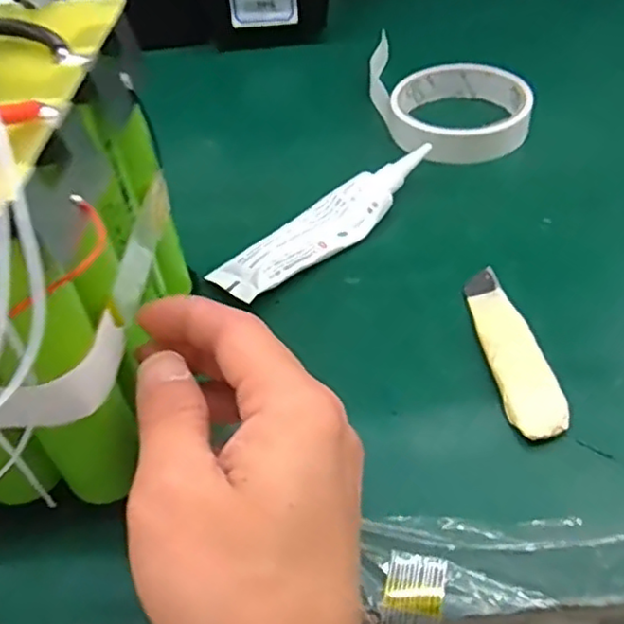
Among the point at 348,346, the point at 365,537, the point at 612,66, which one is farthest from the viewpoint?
the point at 612,66

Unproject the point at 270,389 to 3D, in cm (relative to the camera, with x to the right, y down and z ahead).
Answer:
(-1.2, 2.3, 19.3)

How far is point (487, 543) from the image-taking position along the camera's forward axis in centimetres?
23.1

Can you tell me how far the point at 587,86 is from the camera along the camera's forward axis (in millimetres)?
565

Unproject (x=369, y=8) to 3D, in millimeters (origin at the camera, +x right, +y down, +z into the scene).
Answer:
(49, -259, 573)

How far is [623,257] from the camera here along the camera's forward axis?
22.01 inches

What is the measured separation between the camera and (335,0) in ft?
2.136

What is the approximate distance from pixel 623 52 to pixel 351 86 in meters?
0.228

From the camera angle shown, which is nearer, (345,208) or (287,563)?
(287,563)

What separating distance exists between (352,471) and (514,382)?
113mm

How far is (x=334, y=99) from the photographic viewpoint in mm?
560

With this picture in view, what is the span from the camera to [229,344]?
210mm

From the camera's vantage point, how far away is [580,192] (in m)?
0.578

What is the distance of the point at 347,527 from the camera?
0.187 m

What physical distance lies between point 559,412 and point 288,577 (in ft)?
0.484

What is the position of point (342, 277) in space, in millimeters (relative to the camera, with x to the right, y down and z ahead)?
(16, -18, 345)

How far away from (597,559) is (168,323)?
0.168m

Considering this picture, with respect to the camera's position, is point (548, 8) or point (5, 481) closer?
point (5, 481)

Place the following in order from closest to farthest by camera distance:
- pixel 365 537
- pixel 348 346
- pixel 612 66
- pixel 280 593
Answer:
pixel 280 593
pixel 365 537
pixel 348 346
pixel 612 66

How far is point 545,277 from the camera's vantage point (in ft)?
1.942

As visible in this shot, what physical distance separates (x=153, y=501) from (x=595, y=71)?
0.542 metres

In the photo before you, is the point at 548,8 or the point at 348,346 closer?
the point at 348,346

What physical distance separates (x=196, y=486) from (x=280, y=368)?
42 millimetres
